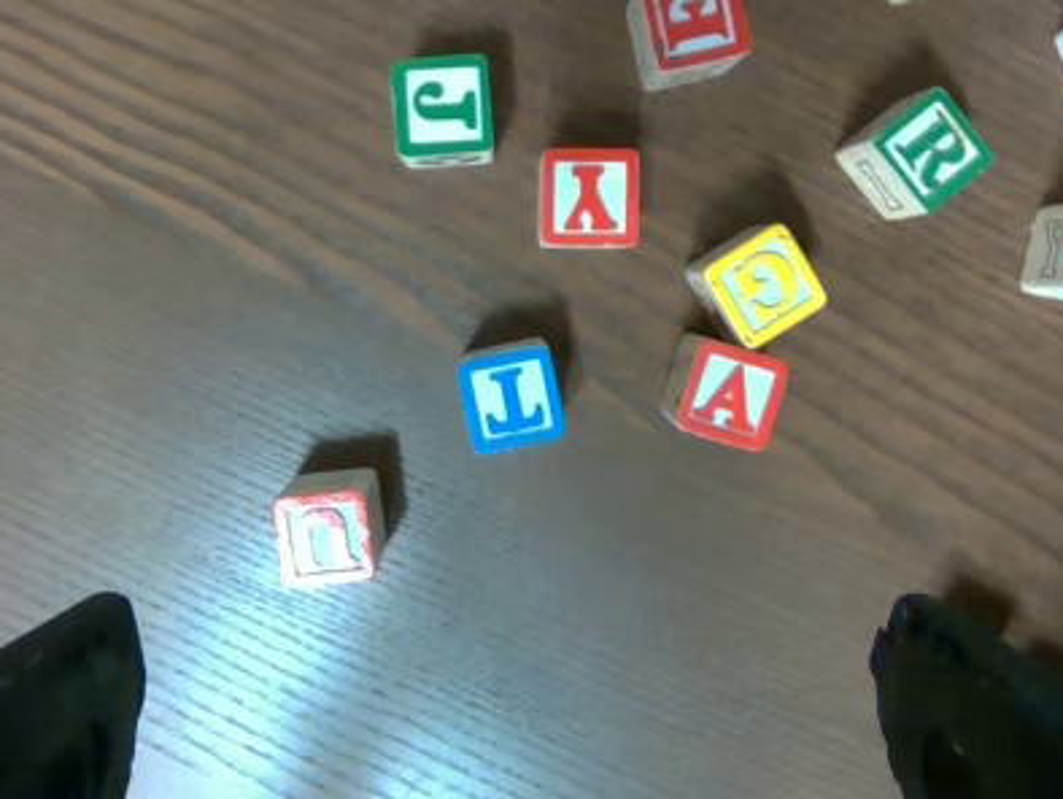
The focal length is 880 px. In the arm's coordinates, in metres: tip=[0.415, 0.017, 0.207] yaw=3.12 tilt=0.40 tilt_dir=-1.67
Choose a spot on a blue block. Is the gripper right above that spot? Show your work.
Blue block: pixel (511, 392)
Where the gripper would land: (481, 411)
Error right in the image ≈ 0.010 m
Error up in the image ≈ 0.006 m
Image right, in the arm's axes = (cos(yaw), sin(yaw)) = (cos(3.12), sin(3.12)) = (-1.000, 0.022)
Image up, in the arm's axes = (-sin(yaw), cos(yaw)) = (-0.022, -1.000)
Move = error right · image right + error up · image up = 0.010 · (-1.000, 0.022) + 0.006 · (-0.022, -1.000) = (-0.010, -0.006) m
Target = tip + move = (0.415, 0.017) + (-0.010, -0.006) = (0.405, 0.011) m
Length of the move = √((-0.010)² + (-0.006)²) = 0.012 m
Lined up (within 0.02 m)? 0.012 < 0.02, so yes
